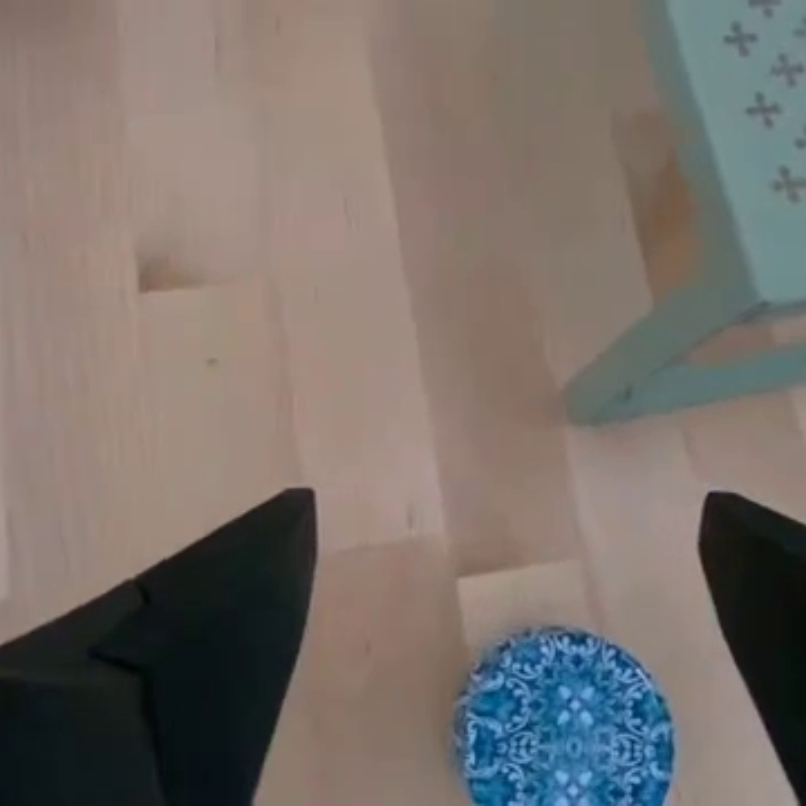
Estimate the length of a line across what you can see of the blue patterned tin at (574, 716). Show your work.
Actual size ≈ 6.0 cm
Edges: (457, 716), (670, 716)
Size in the image = 670 - 457 = 213 px
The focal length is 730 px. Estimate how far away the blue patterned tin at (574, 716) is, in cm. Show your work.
Depth = focal length * actual size / size in the image = 730 * 6.0 / 213 = 20.6 cm
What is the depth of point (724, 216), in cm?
13.7
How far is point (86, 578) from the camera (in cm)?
22.6
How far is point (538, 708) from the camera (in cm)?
19.9
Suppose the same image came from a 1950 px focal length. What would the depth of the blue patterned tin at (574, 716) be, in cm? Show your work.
Depth = focal length * actual size / size in the image = 1950 * 6.0 / 213 = 54.9 cm
